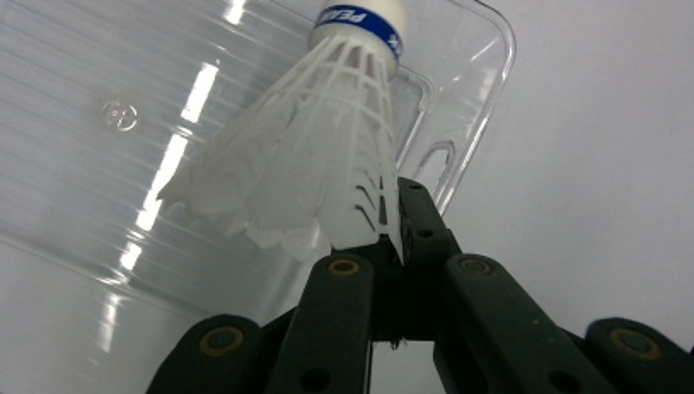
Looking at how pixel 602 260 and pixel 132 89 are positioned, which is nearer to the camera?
pixel 132 89

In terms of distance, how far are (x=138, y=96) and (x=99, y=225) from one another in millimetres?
63

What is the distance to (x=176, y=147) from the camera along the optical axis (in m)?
0.172

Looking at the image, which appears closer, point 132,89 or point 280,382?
point 280,382

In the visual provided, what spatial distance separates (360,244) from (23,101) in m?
0.176

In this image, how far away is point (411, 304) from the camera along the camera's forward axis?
8.3cm

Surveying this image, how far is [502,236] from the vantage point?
0.186 m

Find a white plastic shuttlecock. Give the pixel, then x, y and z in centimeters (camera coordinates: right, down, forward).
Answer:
[316,145], at (-0.7, -1.2, 9.0)

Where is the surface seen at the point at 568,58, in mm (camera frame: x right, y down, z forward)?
(109, -68, 178)

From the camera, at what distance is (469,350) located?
65 mm

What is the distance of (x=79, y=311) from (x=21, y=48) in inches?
4.79

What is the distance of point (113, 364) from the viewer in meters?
0.182

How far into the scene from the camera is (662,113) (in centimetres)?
18.4

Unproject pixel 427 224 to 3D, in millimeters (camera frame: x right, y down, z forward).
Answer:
(20, 7, 91)

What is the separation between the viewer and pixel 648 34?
7.06 inches

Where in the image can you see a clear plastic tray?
(94, 120)

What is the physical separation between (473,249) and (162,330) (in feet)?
0.521

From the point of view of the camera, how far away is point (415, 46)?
6.84 inches

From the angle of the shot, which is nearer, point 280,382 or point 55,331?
point 280,382
